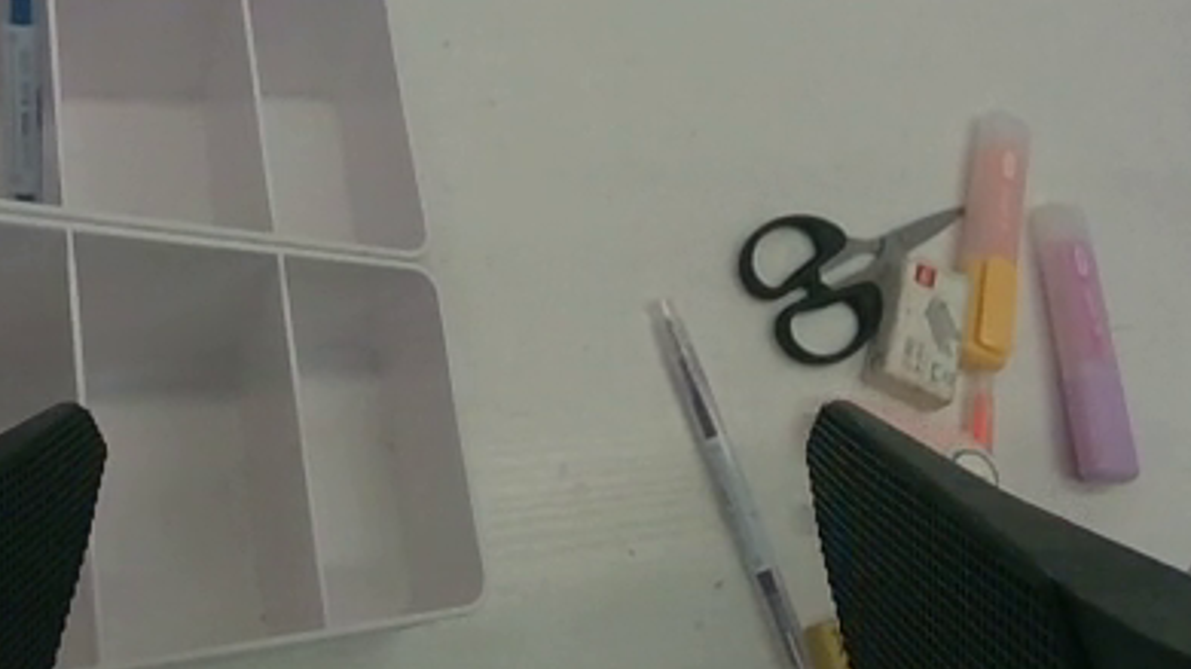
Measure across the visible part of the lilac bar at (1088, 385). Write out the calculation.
Real span ≈ 12.1 cm
Opposite edges: (1049, 204), (1110, 485)
Span in pixels = √((1110 - 1049)² + (485 - 204)²) = 288 px
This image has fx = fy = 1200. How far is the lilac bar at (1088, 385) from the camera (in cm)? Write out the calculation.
Depth = focal length · real span / span in pixels = 1200 · 12.1 / 288 = 50.4 cm
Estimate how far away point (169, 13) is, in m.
0.348
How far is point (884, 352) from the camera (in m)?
0.444
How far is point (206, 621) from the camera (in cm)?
34.7
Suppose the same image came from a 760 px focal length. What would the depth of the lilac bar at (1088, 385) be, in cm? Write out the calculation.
Depth = focal length · real span / span in pixels = 760 · 12.1 / 288 = 31.9 cm
